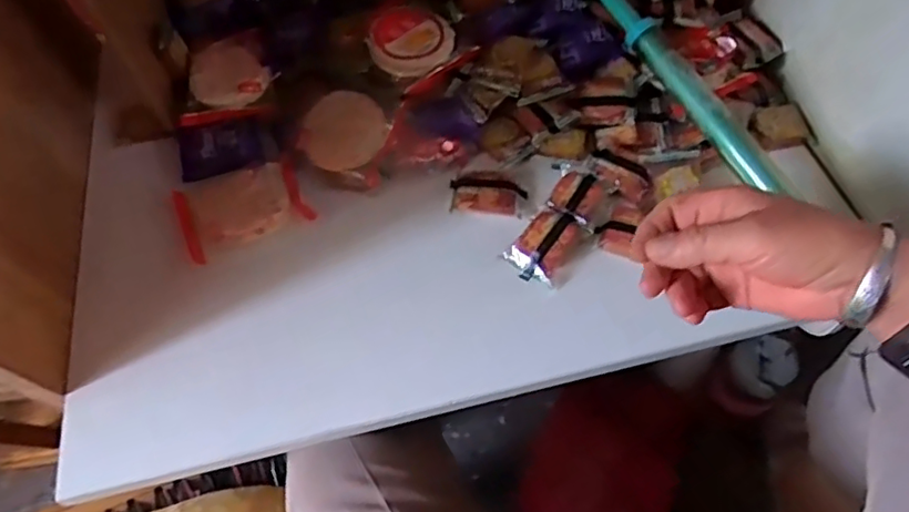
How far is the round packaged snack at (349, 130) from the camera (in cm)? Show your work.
Opposite edges: (299, 130), (390, 129)
Real span: about 8.4 cm
Span in the image = sqrt((390 - 299)^2 + (130 - 129)^2) = 91 px
Focal length: about 650 px
Depth = focal length * real span / span in the image = 650 * 8.4 / 91 = 60.0 cm
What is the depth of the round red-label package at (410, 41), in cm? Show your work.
Opposite edges: (366, 40), (455, 40)
Real span: about 8.4 cm
Span in the image = 455 - 366 = 89 px
Depth = focal length * real span / span in the image = 650 * 8.4 / 89 = 61.3 cm
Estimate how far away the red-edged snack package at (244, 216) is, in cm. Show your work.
Opposite edges: (180, 230), (297, 183)
Real span: about 11.6 cm
Span in the image = sqrt((297 - 180)^2 + (230 - 183)^2) = 126 px
Depth = focal length * real span / span in the image = 650 * 11.6 / 126 = 59.8 cm
